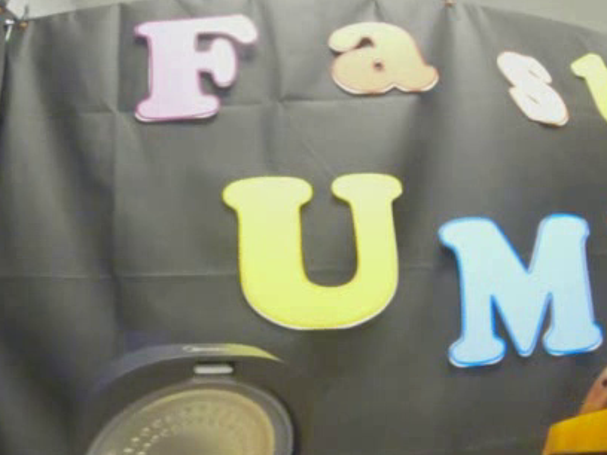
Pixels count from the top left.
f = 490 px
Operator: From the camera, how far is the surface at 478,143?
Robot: about 1.036 m
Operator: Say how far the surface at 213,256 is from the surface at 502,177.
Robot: about 0.673 m
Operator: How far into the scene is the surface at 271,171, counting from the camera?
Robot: about 0.982 m
